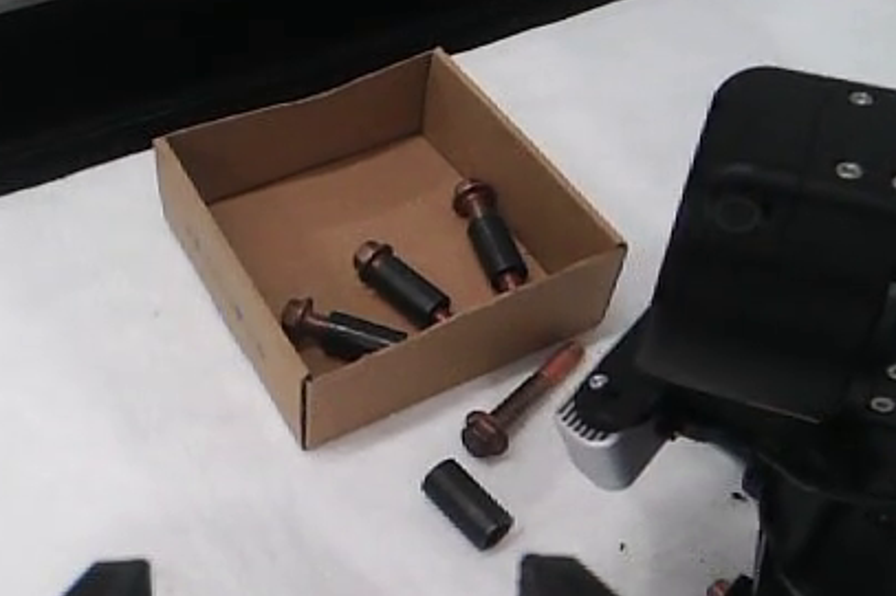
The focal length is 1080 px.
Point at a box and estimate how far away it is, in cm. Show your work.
Pixel: (452, 355)
Edge pixels: (214, 304), (548, 162)
Span in the image = √((548 - 214)² + (304 - 162)²) = 363 px
True span ≈ 15.8 cm
Depth = focal length × true span / span in the image = 1080 × 15.8 / 363 = 47.0 cm
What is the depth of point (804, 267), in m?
0.214
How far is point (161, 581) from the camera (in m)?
0.401
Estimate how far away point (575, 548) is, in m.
0.411
